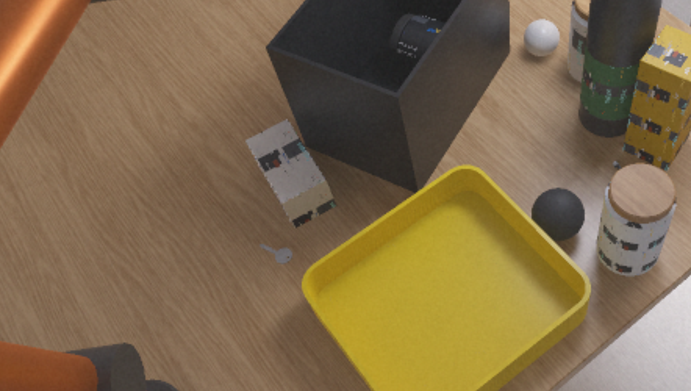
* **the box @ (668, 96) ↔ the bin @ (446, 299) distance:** 0.388 metres
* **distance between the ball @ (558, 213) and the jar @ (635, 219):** 0.127 metres
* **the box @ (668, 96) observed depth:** 0.920 metres
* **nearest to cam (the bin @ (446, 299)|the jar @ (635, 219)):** the jar
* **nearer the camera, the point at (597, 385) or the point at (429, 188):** the point at (429, 188)
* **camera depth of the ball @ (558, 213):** 0.959 metres
